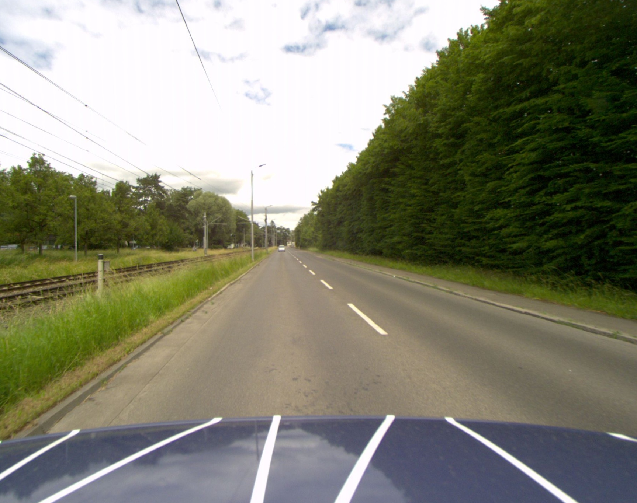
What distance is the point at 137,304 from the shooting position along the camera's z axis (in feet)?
20.7

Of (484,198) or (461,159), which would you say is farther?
(461,159)

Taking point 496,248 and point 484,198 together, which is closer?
point 484,198

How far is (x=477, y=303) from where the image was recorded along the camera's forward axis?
10.1 metres

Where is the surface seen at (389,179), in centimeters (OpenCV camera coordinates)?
(561, -592, 2848)

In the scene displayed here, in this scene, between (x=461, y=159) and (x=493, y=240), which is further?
(x=461, y=159)

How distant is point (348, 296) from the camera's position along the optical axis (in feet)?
35.1

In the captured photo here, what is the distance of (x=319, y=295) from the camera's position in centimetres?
1099

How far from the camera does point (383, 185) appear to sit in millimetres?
29357

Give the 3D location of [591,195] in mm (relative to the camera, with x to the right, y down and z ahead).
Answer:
(7550, -1566, 10486)

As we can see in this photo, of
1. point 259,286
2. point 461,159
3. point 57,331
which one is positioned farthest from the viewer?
point 461,159

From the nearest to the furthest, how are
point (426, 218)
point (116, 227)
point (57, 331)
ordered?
1. point (57, 331)
2. point (426, 218)
3. point (116, 227)

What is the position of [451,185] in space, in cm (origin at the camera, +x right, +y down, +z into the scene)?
(739, -377, 2025)

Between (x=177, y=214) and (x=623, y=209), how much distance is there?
71742 mm

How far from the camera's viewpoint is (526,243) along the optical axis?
1301 cm

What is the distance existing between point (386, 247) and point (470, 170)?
48.2ft

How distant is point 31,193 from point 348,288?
31.2 m

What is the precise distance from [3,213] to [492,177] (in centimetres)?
3035

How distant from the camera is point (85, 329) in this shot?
14.7 ft

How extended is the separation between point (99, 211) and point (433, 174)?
1321 inches

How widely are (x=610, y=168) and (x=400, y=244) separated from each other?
17507mm

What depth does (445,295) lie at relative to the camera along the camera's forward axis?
38.0 ft

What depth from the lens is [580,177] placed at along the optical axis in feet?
36.7
